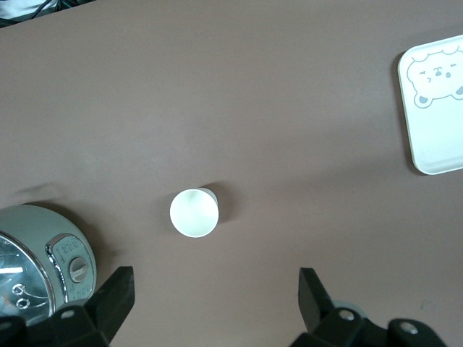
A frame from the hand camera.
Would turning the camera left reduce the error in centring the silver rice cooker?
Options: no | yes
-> yes
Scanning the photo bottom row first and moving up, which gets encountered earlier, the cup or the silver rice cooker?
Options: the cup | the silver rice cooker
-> the silver rice cooker
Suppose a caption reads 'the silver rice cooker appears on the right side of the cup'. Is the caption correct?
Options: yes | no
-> no
